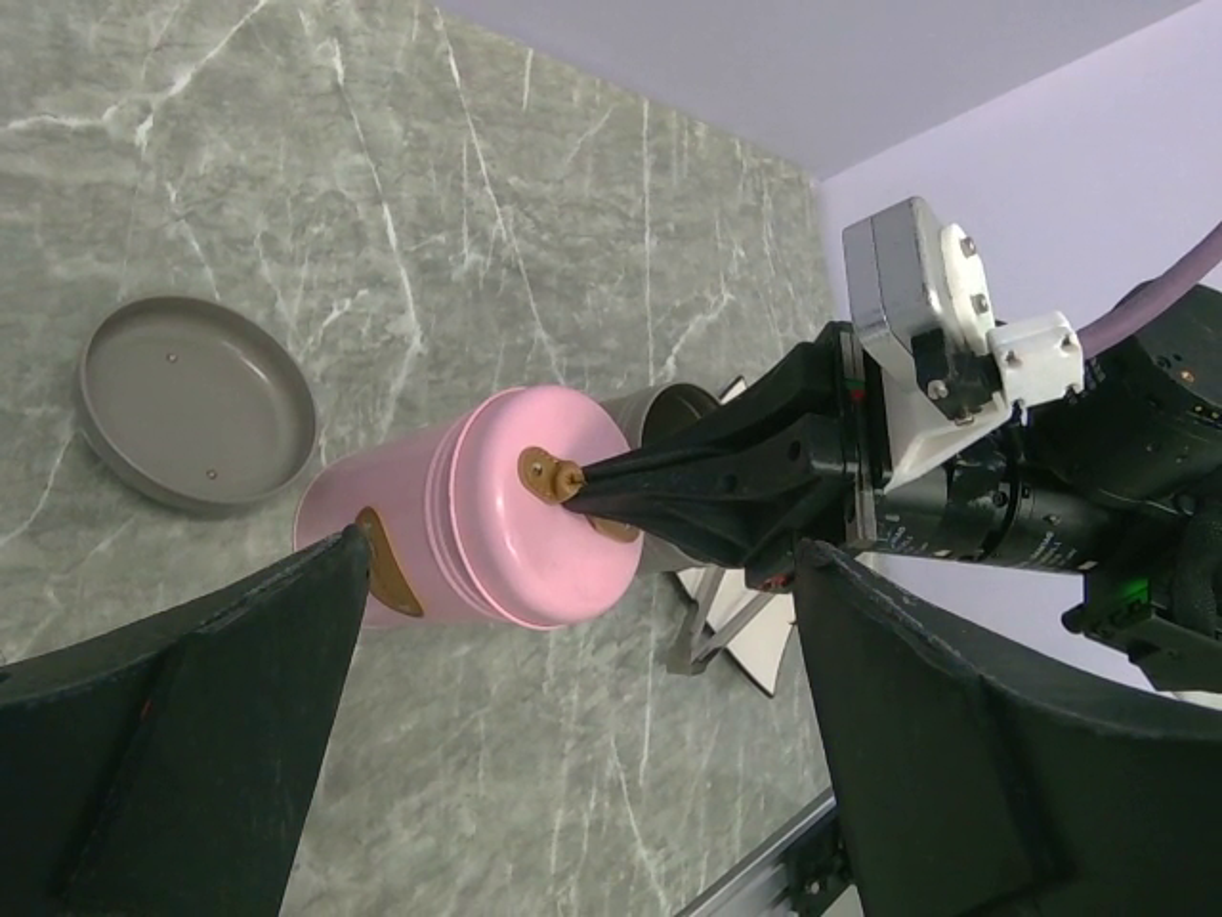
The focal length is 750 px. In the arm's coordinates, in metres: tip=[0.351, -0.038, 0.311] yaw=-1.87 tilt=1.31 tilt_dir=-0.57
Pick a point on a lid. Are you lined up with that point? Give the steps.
Lid: at (537, 554)
Going straight down, the gripper lands at: (155, 636)
Offset right in the picture ~ 0.091 m
Offset up in the picture ~ 0.030 m
Picture right, in the arm's axes = (cos(yaw), sin(yaw)) = (cos(-1.87), sin(-1.87)) = (-0.295, -0.956)
Picture up, in the arm's axes = (-sin(yaw), cos(yaw)) = (0.956, -0.295)
Move = offset right * picture right + offset up * picture up = 0.091 * (-0.295, -0.956) + 0.030 * (0.956, -0.295) = (0.002, -0.096) m
Goal = tip + move = (0.351, -0.038) + (0.002, -0.096) = (0.353, -0.134) m
Distance to move = sqrt(0.002**2 + (-0.096)**2) = 0.096 m
Lined up (within 0.02 m)? 0.096 >= 0.02, so no
